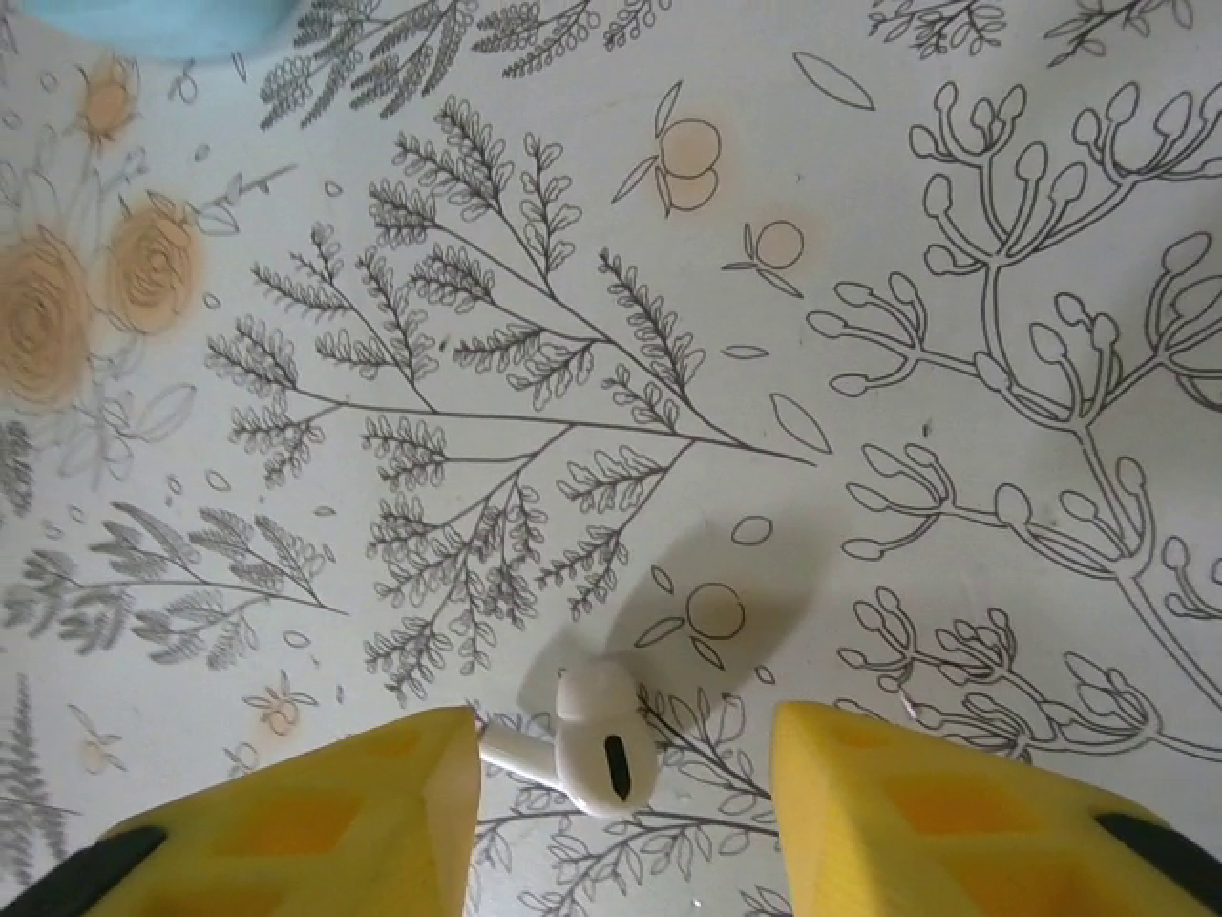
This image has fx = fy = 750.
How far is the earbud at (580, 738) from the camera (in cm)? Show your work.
Real size ≈ 2.1 cm
Opposite edges: (555, 788), (617, 665)
Size in pixels = √((617 - 555)² + (788 - 665)²) = 138 px
Depth = focal length × real size / size in pixels = 750 × 2.1 / 138 = 11.4 cm
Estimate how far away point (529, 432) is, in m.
0.12
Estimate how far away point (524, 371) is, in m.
0.12
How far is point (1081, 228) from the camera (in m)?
0.09
